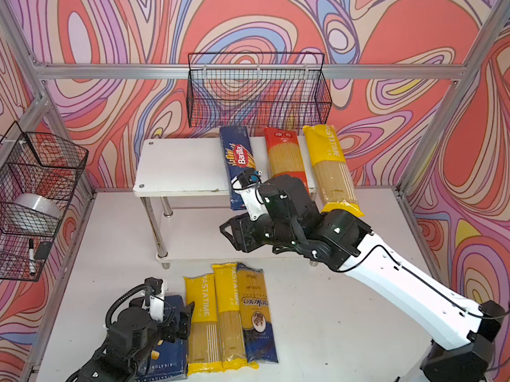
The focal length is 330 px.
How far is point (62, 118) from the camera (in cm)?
103.0
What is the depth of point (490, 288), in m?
0.858
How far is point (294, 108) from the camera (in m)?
1.047
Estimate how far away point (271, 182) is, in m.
0.534
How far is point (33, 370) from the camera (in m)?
0.843
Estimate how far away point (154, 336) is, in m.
0.669
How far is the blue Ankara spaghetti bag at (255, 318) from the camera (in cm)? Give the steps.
Edge pixels: (248, 275), (262, 362)
Actual size ≈ 24.1 cm
Apparent size = √((262 - 248)² + (362 - 275)²) = 88 px
Depth = focal length × actual size / apparent size = 330 × 24.1 / 88 = 90.4 cm
